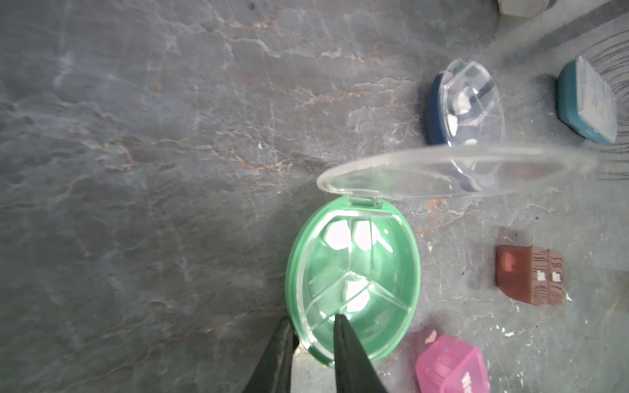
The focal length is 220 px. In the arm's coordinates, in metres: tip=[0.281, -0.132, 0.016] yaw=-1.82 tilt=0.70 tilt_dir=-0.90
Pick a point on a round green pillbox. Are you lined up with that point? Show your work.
Round green pillbox: at (354, 282)
Going straight down, the gripper lands at: (312, 322)
Error right in the image ≈ 0.027 m
Error up in the image ≈ 0.011 m
Image right, in the arm's axes = (cos(yaw), sin(yaw)) = (cos(-1.82), sin(-1.82)) = (-0.247, -0.969)
Image up, in the arm's axes = (-sin(yaw), cos(yaw)) = (0.969, -0.247)
Move = error right × image right + error up × image up = 0.027 × (-0.247, -0.969) + 0.011 × (0.969, -0.247) = (0.004, -0.029) m
New position = tip + move = (0.281, -0.132) + (0.004, -0.029) = (0.285, -0.161) m
Distance to move = √(0.004² + (-0.029)²) = 0.029 m
Lined up (within 0.02 m)? 0.029 ≥ 0.02, so no
